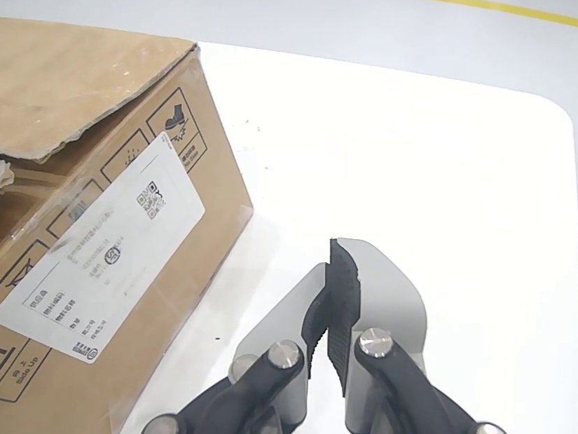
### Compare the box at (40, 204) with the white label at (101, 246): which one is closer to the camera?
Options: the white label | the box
the box

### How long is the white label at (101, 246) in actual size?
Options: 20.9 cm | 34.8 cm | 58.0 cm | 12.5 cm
12.5 cm

